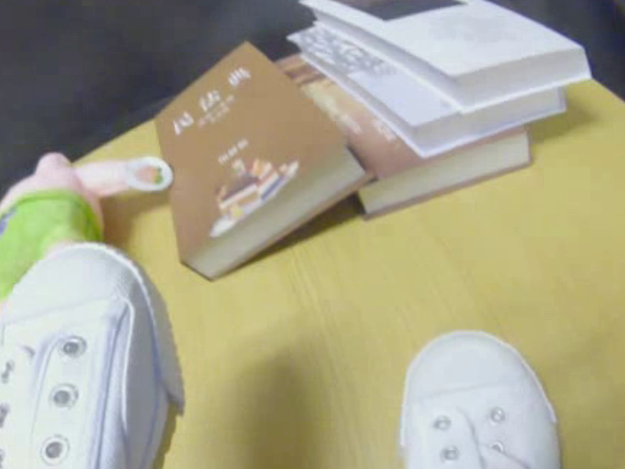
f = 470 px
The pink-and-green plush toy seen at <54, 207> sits 39 centimeters from the camera.
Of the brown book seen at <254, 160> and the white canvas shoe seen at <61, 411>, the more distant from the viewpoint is the brown book.
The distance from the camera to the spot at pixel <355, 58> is 44 centimeters.
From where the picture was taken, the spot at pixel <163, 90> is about 72 centimeters away.
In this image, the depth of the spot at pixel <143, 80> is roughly 70 centimeters.
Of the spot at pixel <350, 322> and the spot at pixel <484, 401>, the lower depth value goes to the spot at pixel <484, 401>.
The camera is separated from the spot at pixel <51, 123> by 69 centimeters.
